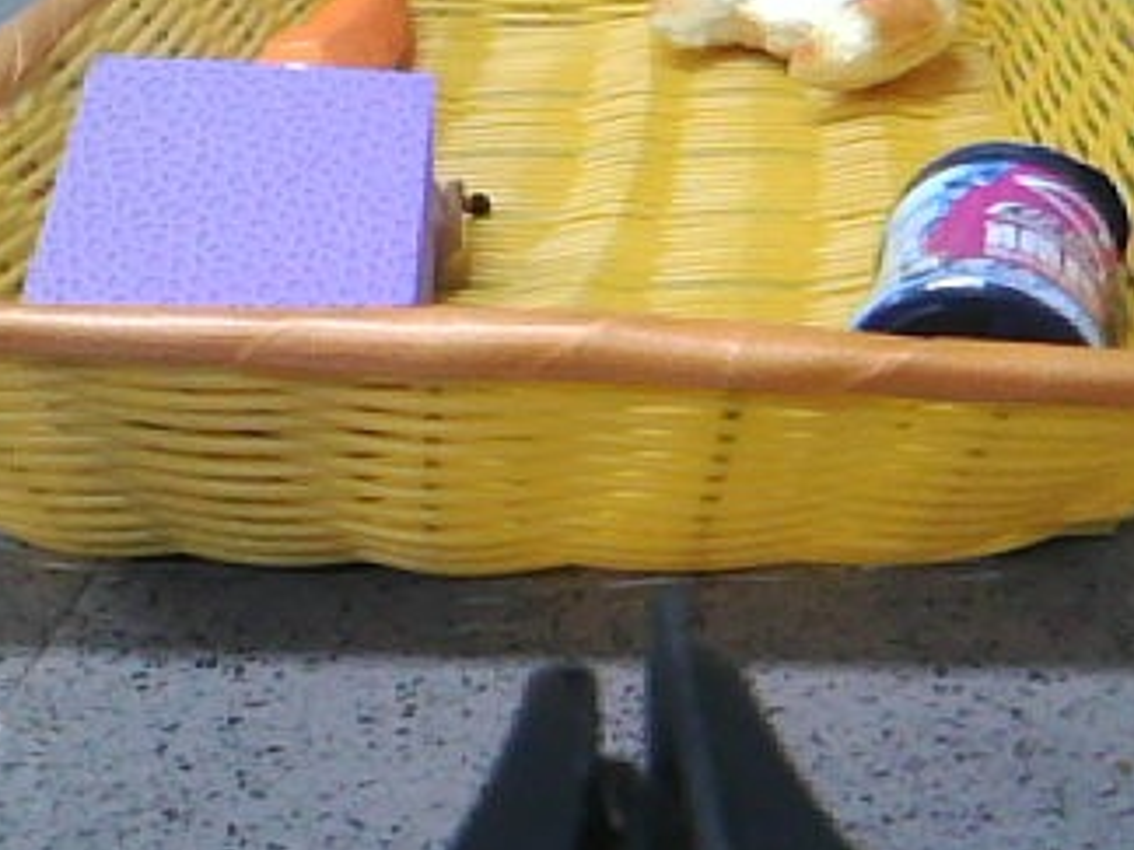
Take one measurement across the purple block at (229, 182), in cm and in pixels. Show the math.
Physical size ≈ 6.1 cm
Endpoints: (56, 179), (430, 186)
Size in pixels = √((430 - 56)² + (186 - 179)²) = 374 px
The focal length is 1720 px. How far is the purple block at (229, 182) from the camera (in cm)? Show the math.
Depth = focal length × physical size / size in pixels = 1720 × 6.1 / 374 = 28.1 cm
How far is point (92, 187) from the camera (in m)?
0.282
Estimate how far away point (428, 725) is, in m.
0.269
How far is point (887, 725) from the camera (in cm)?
26.6
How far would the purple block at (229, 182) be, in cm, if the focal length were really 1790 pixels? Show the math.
Depth = focal length × physical size / size in pixels = 1790 × 6.1 / 374 = 29.2 cm
